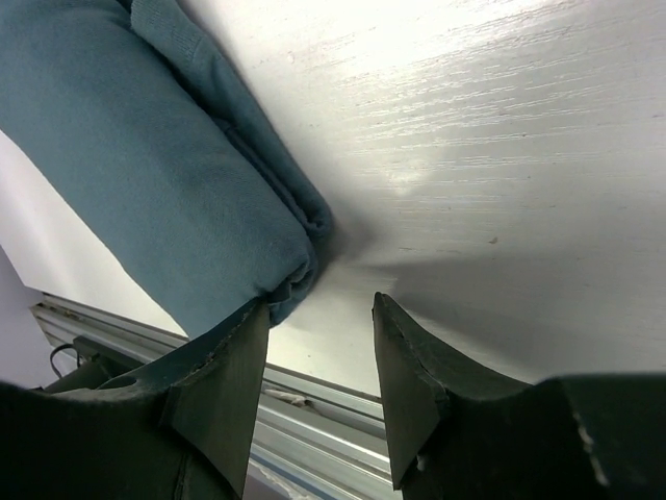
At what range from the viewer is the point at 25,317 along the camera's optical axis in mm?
623

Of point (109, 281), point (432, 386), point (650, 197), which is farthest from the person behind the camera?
point (109, 281)

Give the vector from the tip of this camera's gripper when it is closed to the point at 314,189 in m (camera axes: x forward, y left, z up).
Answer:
(0.005, 0.002, 0.043)

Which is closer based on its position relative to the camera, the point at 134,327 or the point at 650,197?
the point at 650,197

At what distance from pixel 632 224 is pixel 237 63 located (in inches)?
5.30

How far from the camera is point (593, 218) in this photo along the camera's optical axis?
100mm

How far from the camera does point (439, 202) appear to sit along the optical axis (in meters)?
0.125

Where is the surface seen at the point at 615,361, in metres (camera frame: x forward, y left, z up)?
(0.112, -0.077, -0.030)

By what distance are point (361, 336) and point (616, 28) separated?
131mm

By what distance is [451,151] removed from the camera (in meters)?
0.116

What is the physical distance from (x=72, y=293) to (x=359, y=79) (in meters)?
0.439

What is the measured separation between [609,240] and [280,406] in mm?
207

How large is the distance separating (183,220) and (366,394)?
11.4 centimetres

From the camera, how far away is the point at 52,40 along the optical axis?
14.2cm

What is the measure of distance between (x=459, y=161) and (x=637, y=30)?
0.152ft

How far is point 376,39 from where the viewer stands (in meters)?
0.115

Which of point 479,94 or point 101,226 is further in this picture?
point 101,226

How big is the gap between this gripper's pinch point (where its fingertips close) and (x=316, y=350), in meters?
0.057

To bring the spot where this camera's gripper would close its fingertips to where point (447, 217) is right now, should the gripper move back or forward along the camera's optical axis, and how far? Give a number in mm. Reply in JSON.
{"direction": "back", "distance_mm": 24}

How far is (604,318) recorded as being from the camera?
0.358 feet

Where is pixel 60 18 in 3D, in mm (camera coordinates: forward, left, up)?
(143, 97, 83)

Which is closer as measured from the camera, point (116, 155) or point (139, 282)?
point (116, 155)

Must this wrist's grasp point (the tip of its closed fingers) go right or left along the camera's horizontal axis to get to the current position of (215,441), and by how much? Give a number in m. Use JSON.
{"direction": "left", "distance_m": 0.020}

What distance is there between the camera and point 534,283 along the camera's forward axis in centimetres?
11.7

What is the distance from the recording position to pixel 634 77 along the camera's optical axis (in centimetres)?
8.4

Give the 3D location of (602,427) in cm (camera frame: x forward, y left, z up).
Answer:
(3.1, -2.1, -1.4)

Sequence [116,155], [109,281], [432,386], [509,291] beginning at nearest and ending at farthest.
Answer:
[432,386] → [509,291] → [116,155] → [109,281]
